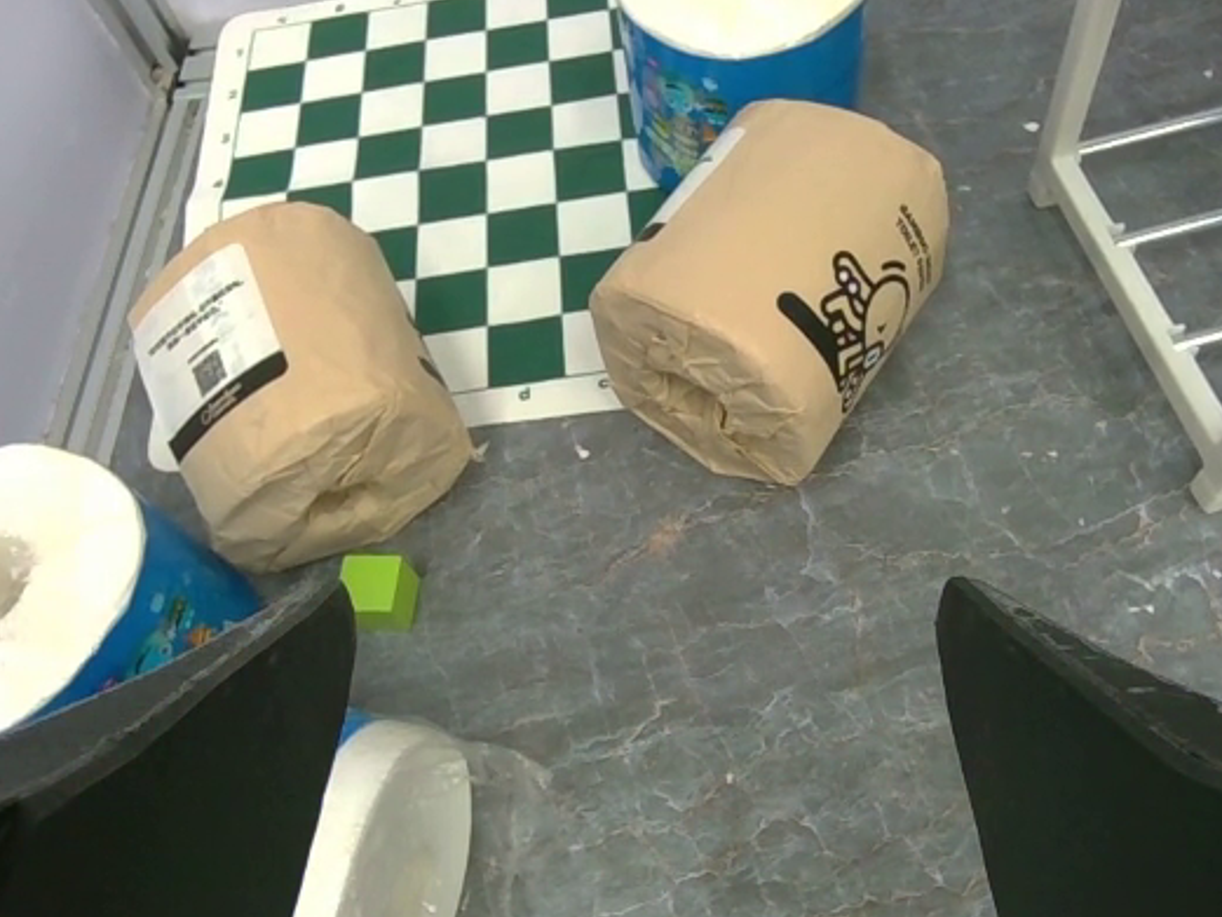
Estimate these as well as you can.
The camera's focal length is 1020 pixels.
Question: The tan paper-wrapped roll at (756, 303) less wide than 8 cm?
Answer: No.

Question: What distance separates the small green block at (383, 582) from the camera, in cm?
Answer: 40.8 cm.

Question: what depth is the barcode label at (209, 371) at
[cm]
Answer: 38.2 cm.

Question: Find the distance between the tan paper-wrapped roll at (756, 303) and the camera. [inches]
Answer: 14.2 in.

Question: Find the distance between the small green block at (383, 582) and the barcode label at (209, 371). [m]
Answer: 0.104 m.

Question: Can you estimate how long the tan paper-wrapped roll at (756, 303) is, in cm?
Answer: 15.0 cm.

